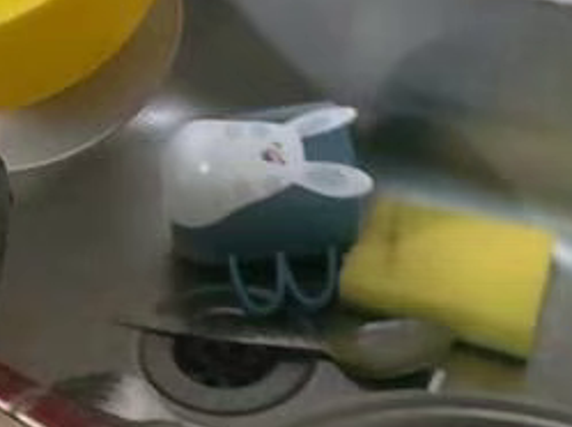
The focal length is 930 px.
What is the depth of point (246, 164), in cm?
46.0
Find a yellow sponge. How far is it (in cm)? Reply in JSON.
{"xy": [462, 269], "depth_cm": 45.6}
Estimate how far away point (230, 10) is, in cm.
54.3
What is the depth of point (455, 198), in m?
0.50
